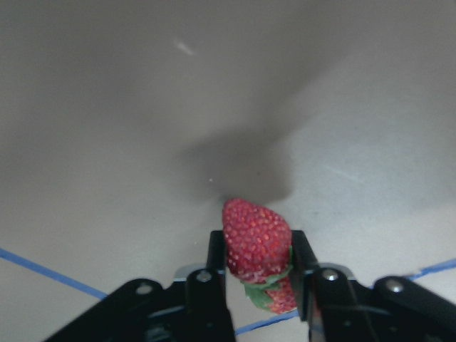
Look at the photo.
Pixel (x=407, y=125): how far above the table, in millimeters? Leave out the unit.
0

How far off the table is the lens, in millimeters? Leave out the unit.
92

